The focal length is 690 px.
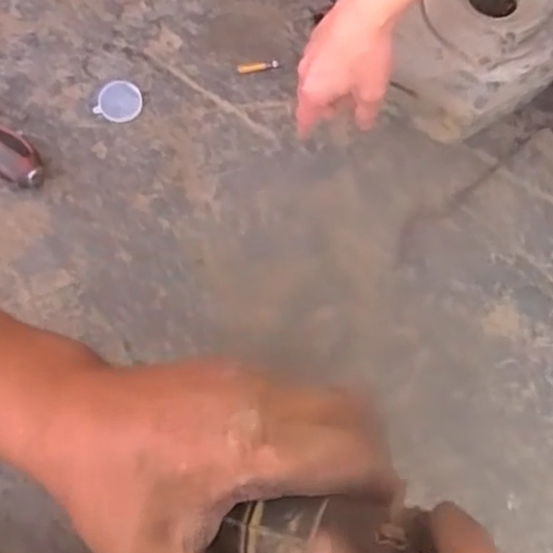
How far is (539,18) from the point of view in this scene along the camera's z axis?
63.9cm

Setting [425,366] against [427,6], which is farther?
[425,366]

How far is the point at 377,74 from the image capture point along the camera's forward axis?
1.925 ft

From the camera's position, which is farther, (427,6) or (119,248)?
(119,248)

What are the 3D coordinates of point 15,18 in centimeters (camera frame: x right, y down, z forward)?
(-28.8, -28.4, 75.1)

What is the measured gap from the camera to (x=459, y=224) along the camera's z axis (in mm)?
747

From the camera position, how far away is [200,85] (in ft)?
2.464

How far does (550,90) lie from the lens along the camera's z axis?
0.786 m

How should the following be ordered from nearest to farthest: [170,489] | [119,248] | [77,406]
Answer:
[170,489]
[77,406]
[119,248]

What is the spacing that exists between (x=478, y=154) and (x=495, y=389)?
0.821 feet

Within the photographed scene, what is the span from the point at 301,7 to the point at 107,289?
382 millimetres

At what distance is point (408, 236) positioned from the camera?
738 mm

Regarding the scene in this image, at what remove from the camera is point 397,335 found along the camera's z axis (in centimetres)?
71.9

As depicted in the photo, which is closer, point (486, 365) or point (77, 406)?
point (77, 406)

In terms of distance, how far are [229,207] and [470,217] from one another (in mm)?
252

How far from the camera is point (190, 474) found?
249mm

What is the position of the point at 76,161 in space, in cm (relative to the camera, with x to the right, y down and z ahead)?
(-21.0, -12.0, 71.4)

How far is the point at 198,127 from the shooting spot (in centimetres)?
73.8

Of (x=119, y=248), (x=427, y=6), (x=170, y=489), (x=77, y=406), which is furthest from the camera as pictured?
(x=119, y=248)

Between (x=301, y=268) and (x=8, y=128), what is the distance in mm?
339

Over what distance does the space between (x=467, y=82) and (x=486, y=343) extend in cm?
25.4

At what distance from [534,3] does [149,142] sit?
382 millimetres

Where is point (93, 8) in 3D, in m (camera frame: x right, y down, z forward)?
(-0.203, -0.295, 0.763)
